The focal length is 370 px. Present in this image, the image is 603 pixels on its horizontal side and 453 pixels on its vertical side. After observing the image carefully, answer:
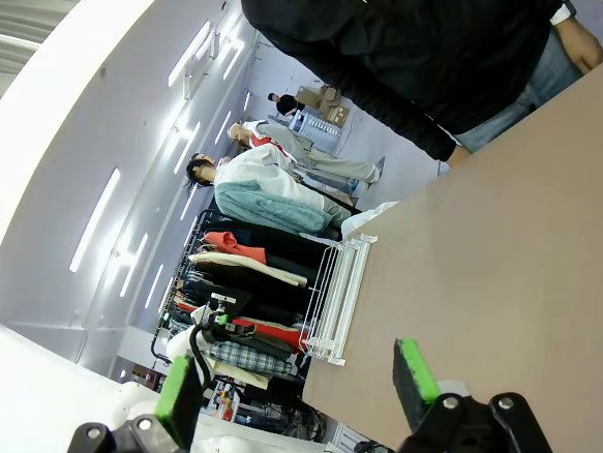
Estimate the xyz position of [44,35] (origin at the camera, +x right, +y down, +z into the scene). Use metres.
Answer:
(-1.675, -1.241, 1.800)

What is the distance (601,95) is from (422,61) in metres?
0.344

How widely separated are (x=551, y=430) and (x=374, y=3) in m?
0.717

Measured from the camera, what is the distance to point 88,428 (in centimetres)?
7.8

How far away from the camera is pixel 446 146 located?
771 millimetres

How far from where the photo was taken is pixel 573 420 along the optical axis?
11.54 inches

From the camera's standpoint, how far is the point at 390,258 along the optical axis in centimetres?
87.1

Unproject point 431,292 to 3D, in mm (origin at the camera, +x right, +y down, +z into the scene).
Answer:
(243, 123, 664)

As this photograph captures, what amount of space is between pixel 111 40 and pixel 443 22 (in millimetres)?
2096

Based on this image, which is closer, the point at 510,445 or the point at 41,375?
the point at 510,445

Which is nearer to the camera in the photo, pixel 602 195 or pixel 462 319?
pixel 602 195

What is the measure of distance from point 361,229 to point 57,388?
3.586 feet

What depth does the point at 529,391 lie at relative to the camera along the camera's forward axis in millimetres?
374

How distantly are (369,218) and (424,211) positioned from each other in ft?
0.972

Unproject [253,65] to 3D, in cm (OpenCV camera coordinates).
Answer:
(-67.4, -226.8, 492.9)

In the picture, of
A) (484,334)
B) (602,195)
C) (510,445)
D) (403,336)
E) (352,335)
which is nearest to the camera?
(510,445)

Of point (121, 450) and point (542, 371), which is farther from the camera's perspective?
point (542, 371)

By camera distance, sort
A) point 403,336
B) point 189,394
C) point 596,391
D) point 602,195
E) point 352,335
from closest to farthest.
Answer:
1. point 189,394
2. point 596,391
3. point 602,195
4. point 403,336
5. point 352,335

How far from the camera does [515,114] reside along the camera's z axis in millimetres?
693

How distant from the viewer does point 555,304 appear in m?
0.386

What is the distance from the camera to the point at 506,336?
44.9 centimetres

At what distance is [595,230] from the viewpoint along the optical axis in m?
0.358

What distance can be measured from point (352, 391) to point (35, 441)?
0.850 metres
